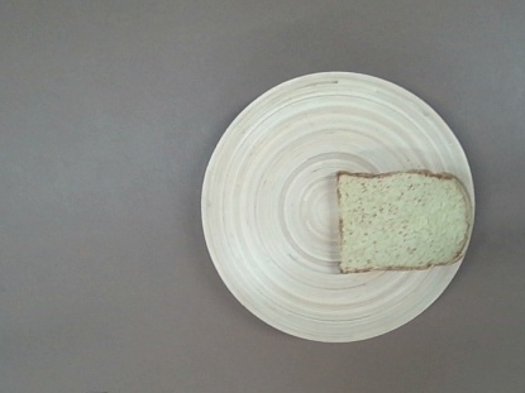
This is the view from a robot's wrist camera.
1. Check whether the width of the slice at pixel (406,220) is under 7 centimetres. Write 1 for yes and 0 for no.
0
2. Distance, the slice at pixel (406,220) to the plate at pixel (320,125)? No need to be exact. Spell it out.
fourteen centimetres
